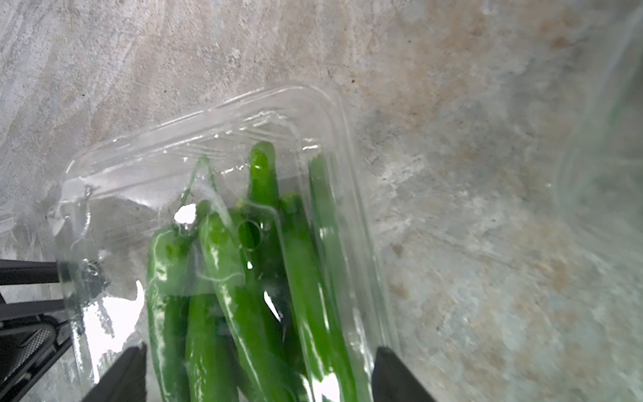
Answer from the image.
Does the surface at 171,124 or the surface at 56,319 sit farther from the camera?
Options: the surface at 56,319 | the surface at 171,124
the surface at 171,124
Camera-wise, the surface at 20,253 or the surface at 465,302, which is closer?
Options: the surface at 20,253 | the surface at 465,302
the surface at 465,302
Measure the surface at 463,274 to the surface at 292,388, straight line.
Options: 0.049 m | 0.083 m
0.083 m
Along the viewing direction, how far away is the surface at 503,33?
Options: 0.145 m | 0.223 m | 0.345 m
0.145 m
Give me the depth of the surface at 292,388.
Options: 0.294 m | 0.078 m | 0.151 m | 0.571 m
0.151 m
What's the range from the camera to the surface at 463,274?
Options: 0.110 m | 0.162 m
0.162 m
